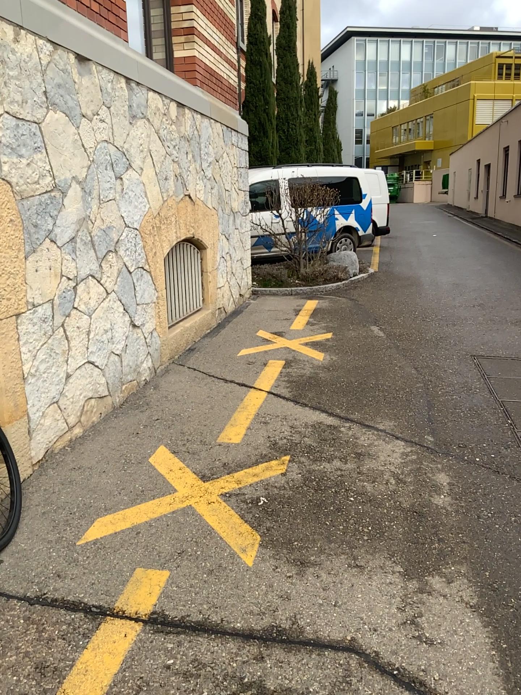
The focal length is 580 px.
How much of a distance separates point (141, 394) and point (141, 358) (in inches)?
11.8

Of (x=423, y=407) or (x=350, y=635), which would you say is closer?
(x=350, y=635)

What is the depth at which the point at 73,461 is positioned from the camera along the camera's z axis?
10.8ft

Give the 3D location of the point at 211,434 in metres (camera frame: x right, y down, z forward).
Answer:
(-0.30, 0.60, 3.67)

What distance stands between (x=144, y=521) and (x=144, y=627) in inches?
23.4

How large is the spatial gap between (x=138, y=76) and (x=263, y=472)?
3188 mm

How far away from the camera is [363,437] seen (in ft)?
11.9

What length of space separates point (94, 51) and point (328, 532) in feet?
10.5

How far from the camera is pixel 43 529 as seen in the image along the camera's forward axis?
2.64m

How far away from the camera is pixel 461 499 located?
288cm

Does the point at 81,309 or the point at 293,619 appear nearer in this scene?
the point at 293,619

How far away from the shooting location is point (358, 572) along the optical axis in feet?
7.66

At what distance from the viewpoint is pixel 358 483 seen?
3.05 meters

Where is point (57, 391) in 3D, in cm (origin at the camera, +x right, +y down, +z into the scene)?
(-117, 30, 335)

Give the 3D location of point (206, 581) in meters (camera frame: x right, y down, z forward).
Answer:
(-0.21, 0.96, 2.31)

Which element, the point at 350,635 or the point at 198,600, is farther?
the point at 198,600

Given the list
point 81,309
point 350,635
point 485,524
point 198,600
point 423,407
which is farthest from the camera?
point 423,407

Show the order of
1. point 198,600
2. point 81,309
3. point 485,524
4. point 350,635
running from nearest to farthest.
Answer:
point 350,635 < point 198,600 < point 485,524 < point 81,309

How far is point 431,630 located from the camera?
6.68ft

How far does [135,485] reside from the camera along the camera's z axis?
9.98 feet

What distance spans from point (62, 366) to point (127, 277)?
1.08 metres

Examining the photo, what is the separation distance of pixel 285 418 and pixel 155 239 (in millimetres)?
1850

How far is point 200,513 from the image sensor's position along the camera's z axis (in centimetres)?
259
